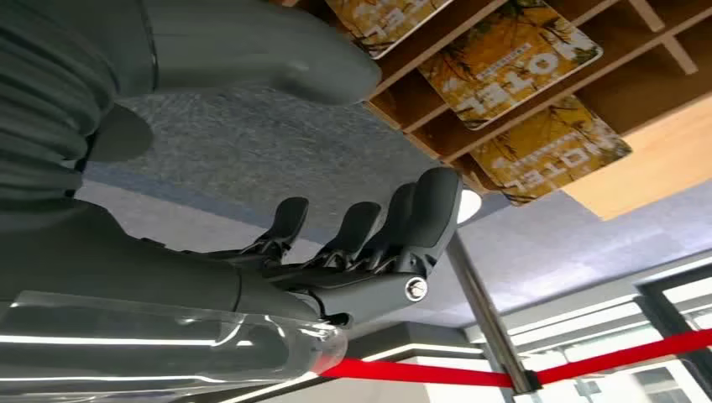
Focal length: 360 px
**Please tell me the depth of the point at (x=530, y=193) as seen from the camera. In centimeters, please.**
I'd estimate 18.9 cm.

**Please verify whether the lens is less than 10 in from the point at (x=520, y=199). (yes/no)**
yes

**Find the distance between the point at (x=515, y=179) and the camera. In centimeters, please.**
About 19.3 cm.

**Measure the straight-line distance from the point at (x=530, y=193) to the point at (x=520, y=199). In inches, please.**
Straight line: 0.2 in.

